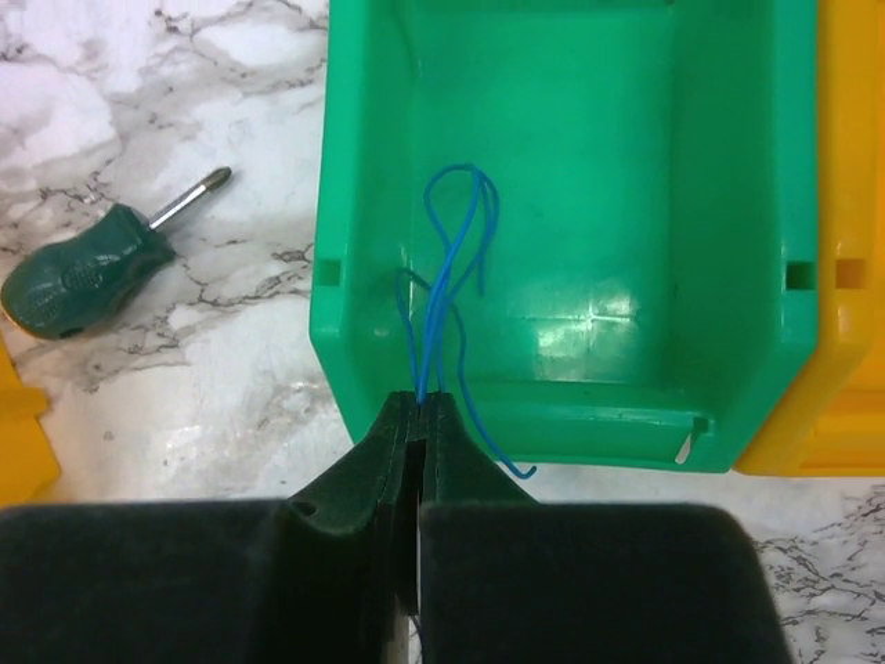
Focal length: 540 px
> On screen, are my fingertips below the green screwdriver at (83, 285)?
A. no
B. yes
B.
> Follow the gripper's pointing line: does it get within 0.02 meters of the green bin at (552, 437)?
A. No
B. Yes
A.
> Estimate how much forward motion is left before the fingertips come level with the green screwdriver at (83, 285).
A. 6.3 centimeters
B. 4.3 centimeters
A.
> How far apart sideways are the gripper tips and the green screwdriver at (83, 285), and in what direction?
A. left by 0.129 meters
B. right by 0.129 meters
A.
